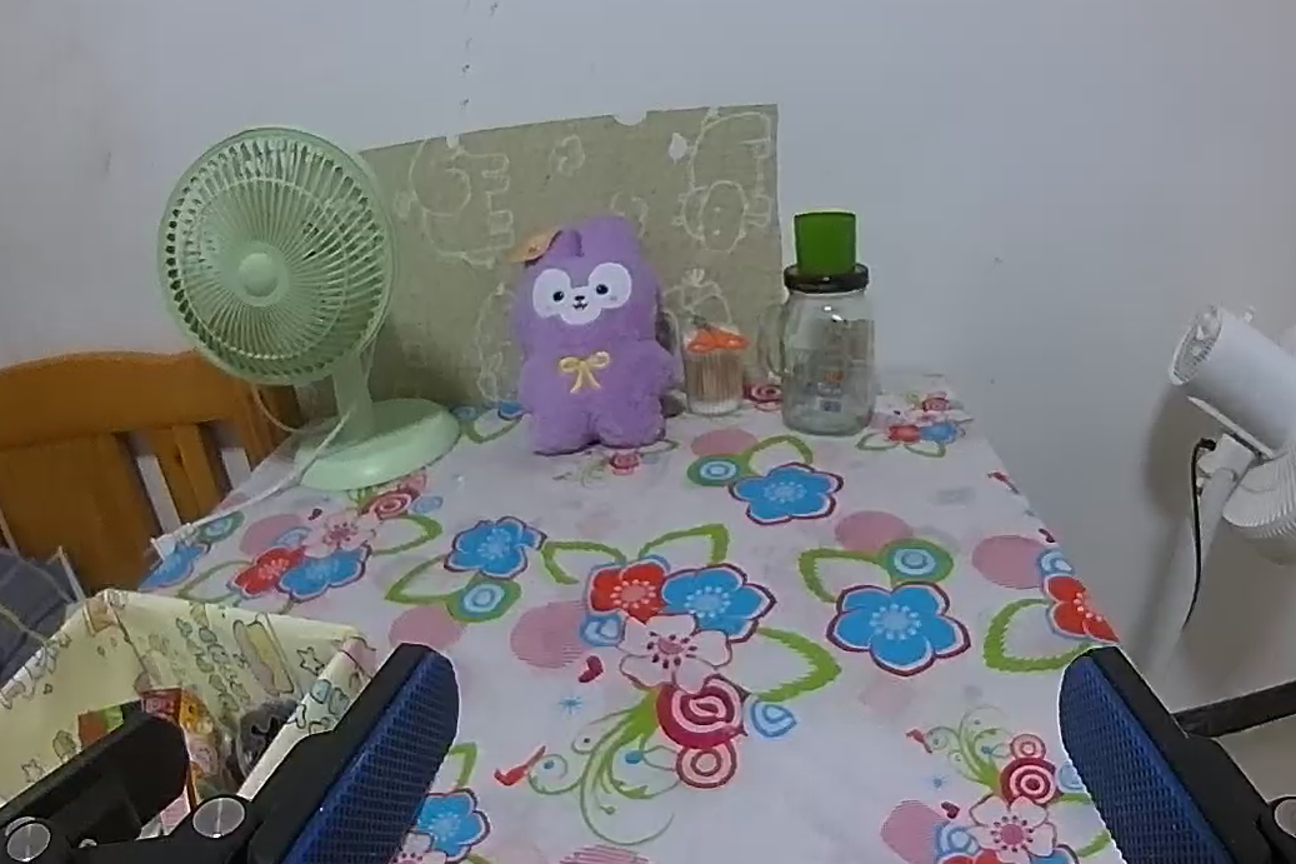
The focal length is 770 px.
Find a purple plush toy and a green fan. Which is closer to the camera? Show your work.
Purple plush toy: pixel (599, 369), depth ≈ 64.5 cm
Green fan: pixel (273, 234), depth ≈ 49.0 cm
Depths: 49.0 < 64.5
Closer to the camera: green fan
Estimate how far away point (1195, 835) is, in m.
0.068
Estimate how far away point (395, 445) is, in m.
0.651
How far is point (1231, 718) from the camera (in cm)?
110.1
